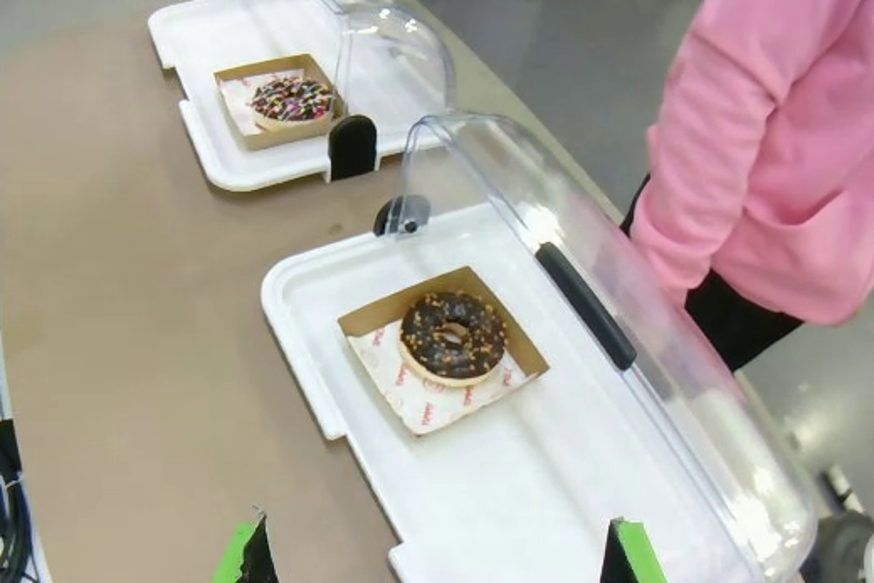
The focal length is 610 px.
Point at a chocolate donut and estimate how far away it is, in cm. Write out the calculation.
Location: (452, 336)
Endpoints: (400, 339), (505, 339)
Apparent size = 505 - 400 = 105 px
Actual size ≈ 9.1 cm
Distance = focal length · actual size / apparent size = 610 · 9.1 / 105 = 52.9 cm
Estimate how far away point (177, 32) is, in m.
0.747
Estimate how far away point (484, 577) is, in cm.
44.9
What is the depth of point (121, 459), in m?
0.454
